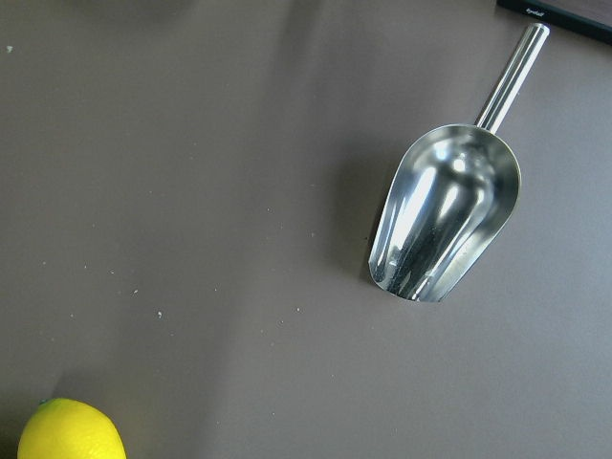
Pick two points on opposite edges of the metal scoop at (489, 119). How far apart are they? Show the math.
Real size ≈ 23.5 cm
Opposite edges: (401, 296), (537, 24)
Apparent size = √((537 - 401)² + (296 - 24)²) = 304 px
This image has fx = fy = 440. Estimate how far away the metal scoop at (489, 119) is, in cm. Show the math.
Depth = focal length · real size / apparent size = 440 · 23.5 / 304 = 34.0 cm
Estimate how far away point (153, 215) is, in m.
0.368
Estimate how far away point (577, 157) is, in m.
0.392
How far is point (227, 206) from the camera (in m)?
0.372
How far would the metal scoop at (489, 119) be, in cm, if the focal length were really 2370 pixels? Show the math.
Depth = focal length · real size / apparent size = 2370 · 23.5 / 304 = 183.2 cm
